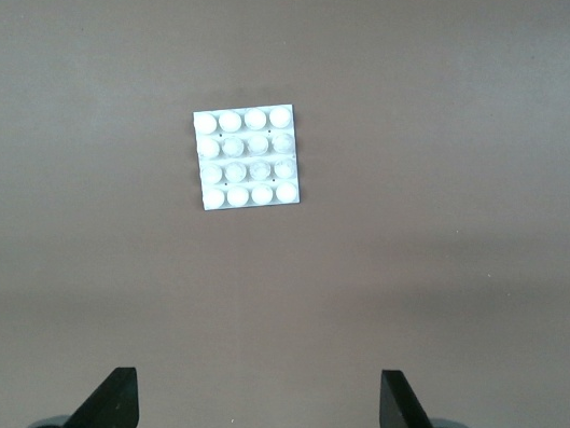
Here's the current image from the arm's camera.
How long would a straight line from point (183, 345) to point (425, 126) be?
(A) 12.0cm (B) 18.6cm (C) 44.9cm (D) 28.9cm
(C) 44.9cm
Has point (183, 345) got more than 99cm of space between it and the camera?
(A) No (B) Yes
(A) No
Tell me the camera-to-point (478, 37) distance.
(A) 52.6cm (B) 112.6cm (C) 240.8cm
(A) 52.6cm
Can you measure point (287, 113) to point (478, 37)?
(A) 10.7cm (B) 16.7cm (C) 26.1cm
(C) 26.1cm
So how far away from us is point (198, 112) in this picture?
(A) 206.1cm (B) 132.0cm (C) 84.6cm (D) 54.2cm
(D) 54.2cm
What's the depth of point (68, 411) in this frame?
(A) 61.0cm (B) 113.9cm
(A) 61.0cm
